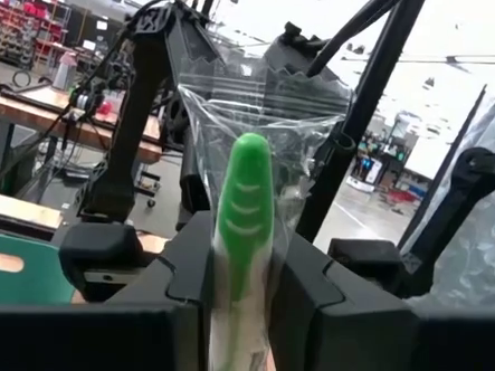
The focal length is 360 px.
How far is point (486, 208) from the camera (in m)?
1.970
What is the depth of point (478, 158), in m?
0.690
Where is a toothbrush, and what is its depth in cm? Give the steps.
Pixel: (245, 215)
Opposite edges: (213, 251), (270, 253)
Apparent size = √((270 − 213)² + (253 − 251)²) = 57 px
Physical size ≈ 1.2 cm
Depth = focal length × physical size / apparent size = 360 × 1.2 / 57 = 7.6 cm
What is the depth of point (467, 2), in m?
3.630
